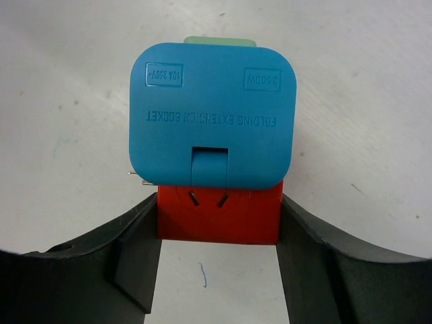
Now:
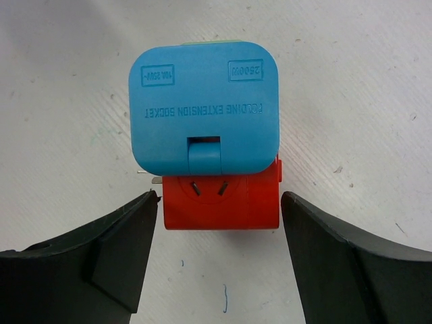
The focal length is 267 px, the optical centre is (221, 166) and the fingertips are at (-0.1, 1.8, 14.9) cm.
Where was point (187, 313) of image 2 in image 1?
[173, 291]
